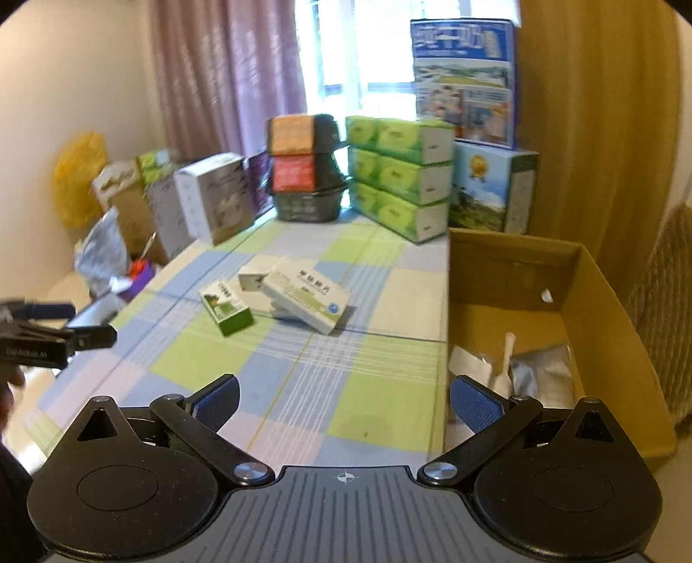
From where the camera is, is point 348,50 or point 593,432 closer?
point 593,432

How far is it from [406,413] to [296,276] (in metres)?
0.25

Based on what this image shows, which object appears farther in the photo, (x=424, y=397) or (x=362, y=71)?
(x=362, y=71)

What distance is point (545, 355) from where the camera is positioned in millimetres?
332

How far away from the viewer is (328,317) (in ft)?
1.52

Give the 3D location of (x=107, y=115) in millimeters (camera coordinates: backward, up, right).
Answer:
(-1321, 1107, -1418)

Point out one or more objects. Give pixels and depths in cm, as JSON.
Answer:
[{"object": "cardboard carton", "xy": [606, 303], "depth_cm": 30.3}]

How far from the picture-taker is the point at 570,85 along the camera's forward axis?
1.583 feet

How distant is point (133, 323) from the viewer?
52.0cm

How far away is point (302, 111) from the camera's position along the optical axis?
1421mm

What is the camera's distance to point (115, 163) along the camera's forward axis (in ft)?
4.12

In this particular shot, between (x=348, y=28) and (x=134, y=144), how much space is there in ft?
4.87

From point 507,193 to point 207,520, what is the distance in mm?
649

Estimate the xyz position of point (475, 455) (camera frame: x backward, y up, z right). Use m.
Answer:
(-0.062, -0.034, 0.029)

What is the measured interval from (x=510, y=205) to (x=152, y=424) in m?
0.66

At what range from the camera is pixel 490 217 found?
23.59 inches

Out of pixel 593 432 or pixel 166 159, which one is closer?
pixel 593 432

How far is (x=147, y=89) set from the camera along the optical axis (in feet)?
5.03
